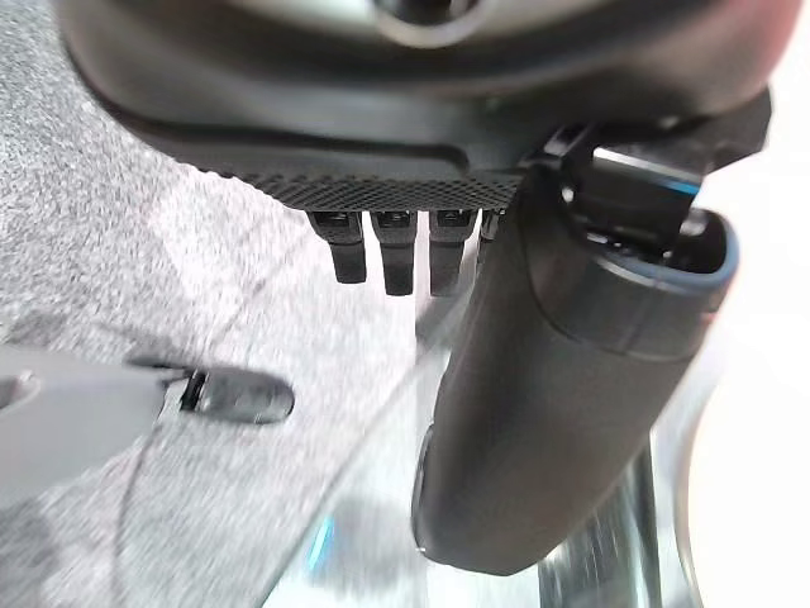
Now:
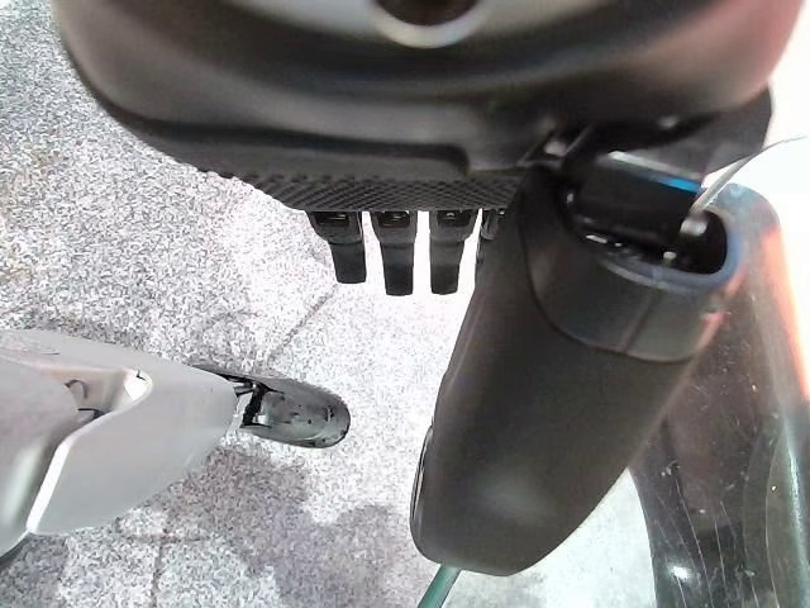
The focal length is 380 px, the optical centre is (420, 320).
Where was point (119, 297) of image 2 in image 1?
[55, 294]
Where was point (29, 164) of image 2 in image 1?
out of view
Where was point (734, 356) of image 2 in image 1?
hidden
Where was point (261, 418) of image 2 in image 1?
[204, 403]
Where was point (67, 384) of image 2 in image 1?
out of view
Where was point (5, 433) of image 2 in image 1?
out of view
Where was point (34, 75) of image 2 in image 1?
out of view
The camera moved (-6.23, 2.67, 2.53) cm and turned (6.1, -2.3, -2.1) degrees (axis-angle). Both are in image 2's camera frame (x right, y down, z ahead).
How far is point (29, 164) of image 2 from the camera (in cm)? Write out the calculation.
Same point in image 1: out of view, so can't triangulate
Estimated depth ≈ 41.2 cm
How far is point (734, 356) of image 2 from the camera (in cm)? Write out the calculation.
Same point in image 1: hidden, so can't triangulate
Estimated depth ≈ 21.0 cm
